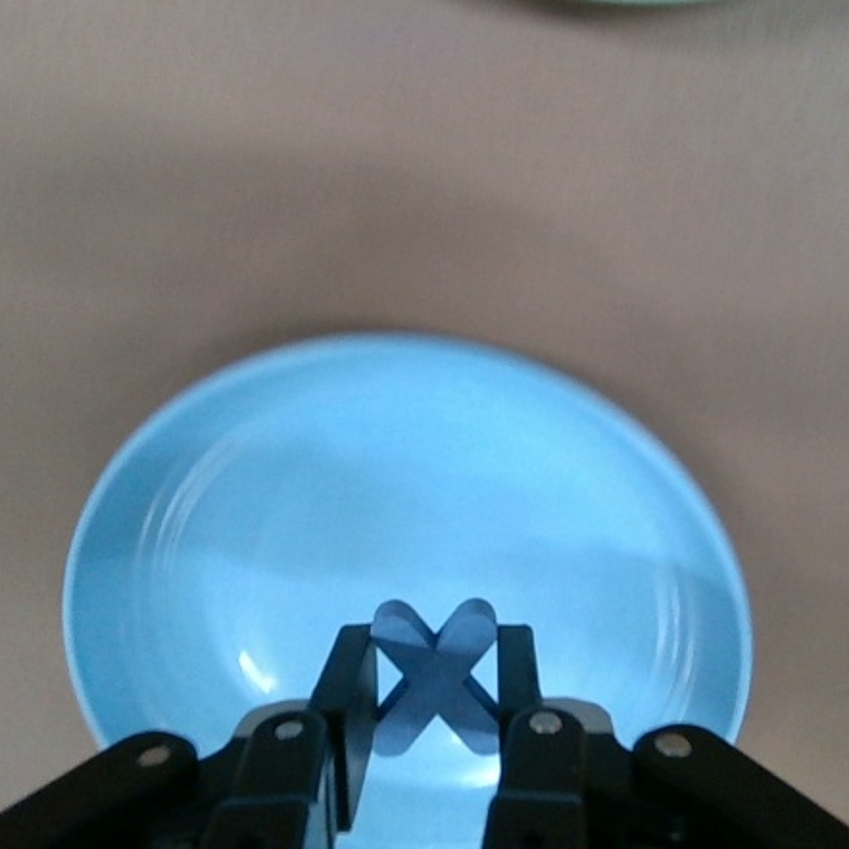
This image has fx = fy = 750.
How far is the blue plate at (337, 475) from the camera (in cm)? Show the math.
Actual span ~ 17.5 cm
Opposite edges: (72, 548), (723, 533)
Span in the image = sqrt((723 - 72)**2 + (548 - 533)**2) = 651 px
Depth = focal length * actual span / span in the image = 750 * 17.5 / 651 = 20.2 cm
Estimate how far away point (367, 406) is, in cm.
20.3
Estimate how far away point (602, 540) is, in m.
0.21
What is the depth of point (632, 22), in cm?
18.0
